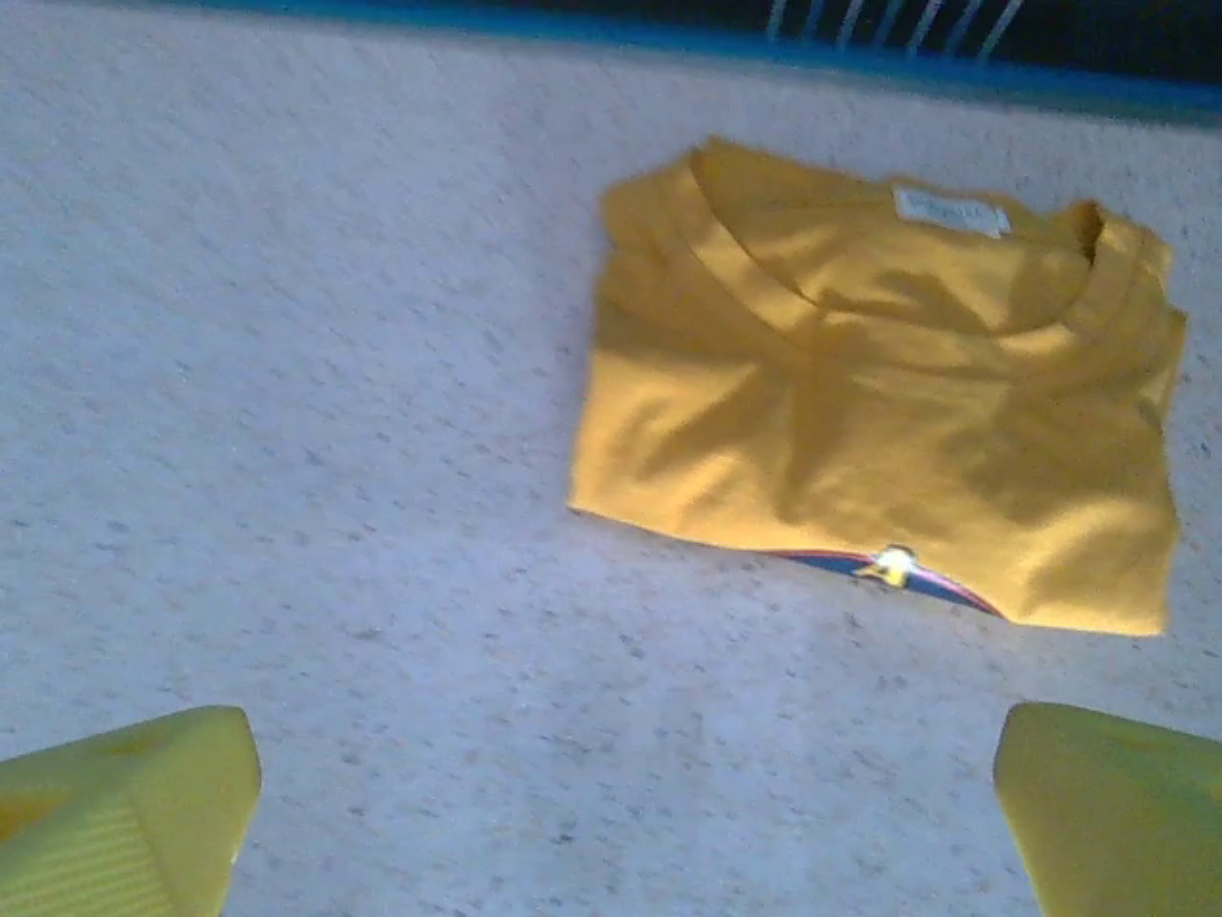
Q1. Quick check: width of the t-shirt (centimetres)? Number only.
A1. 20.3

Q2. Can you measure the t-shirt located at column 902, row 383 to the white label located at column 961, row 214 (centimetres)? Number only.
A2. 7.8

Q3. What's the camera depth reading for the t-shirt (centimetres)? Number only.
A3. 25.7

